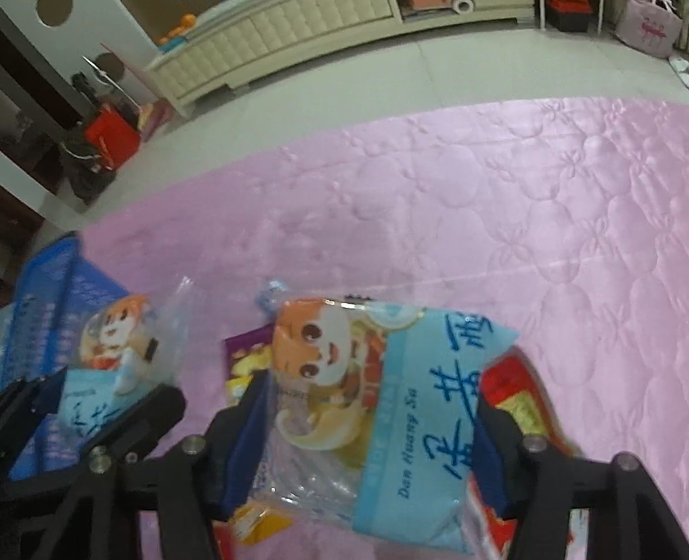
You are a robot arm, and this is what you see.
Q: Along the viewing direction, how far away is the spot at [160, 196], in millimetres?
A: It's 427mm away.
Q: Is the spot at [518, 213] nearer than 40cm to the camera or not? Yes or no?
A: Yes
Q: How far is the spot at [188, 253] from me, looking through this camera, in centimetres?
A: I'd estimate 34.8cm.
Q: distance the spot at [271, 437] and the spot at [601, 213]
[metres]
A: Estimated: 0.273m.
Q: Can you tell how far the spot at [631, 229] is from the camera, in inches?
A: Looks like 7.7in.
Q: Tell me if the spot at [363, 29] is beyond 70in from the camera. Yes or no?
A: No
